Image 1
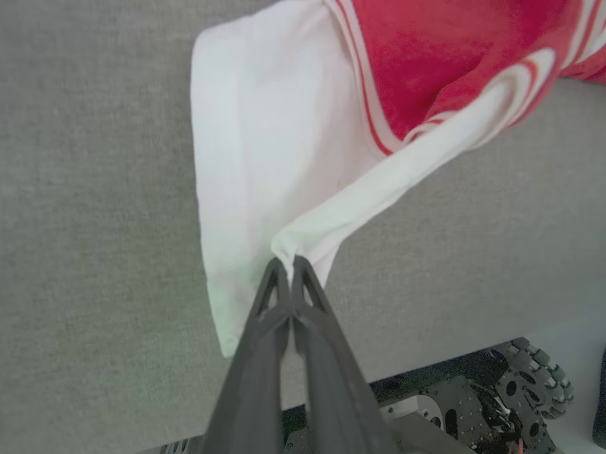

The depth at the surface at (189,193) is 0.131 m.
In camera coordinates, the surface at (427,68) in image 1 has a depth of 0.148 m.
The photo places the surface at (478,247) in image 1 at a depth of 0.183 m.
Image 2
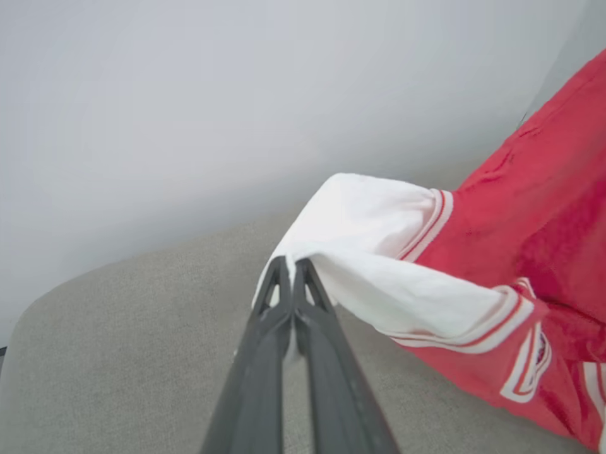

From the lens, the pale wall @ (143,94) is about 0.389 m away.
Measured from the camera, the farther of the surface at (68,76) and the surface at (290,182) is the surface at (290,182).
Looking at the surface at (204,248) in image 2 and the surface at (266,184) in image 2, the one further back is the surface at (266,184) in image 2.
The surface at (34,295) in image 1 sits 0.119 m from the camera.
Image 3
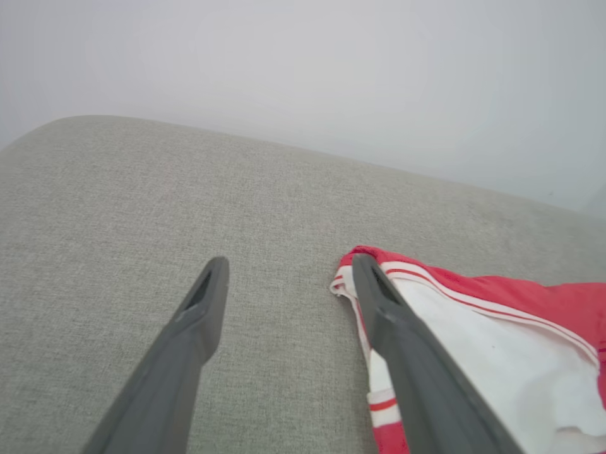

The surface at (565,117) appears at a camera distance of 0.586 m.
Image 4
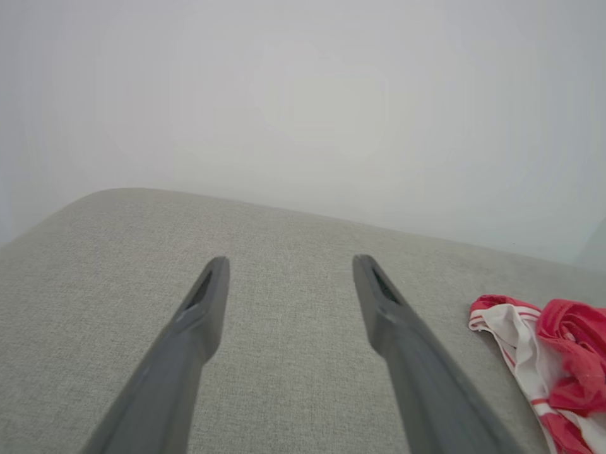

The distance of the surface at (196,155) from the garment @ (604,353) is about 0.637 m.
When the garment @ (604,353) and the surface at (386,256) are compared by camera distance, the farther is the surface at (386,256).
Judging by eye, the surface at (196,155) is 0.619 m from the camera.
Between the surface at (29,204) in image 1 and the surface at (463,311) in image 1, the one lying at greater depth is the surface at (463,311) in image 1.
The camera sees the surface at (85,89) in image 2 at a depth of 0.363 m.
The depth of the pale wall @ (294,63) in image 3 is 0.502 m.
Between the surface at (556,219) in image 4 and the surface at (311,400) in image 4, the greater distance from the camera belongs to the surface at (556,219) in image 4.
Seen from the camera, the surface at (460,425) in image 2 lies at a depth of 0.284 m.
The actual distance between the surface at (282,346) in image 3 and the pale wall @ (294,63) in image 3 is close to 0.460 m.
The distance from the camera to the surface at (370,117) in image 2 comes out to 0.524 m.
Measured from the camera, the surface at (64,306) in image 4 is 0.257 m away.
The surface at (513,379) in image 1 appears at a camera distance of 0.469 m.
